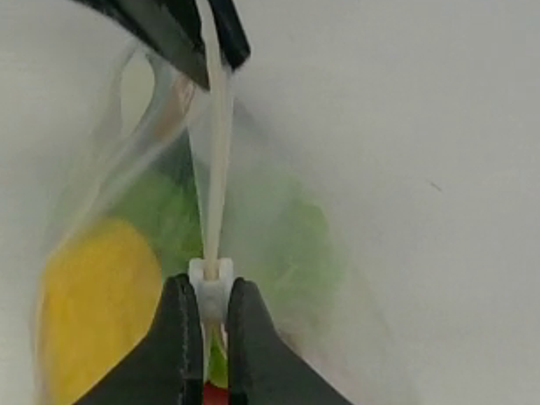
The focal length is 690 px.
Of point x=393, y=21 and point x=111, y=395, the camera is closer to point x=111, y=395.
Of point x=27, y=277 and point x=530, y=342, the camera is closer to point x=27, y=277.
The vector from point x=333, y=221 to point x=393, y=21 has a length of 0.14 meters.
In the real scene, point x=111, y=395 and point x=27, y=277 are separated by 0.29 meters, point to point.
